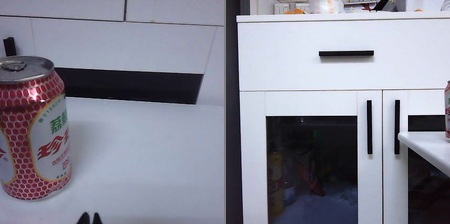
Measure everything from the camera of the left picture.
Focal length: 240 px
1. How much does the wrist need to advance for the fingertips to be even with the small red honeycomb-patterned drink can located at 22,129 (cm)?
7.8
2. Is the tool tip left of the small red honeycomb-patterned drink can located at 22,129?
No.
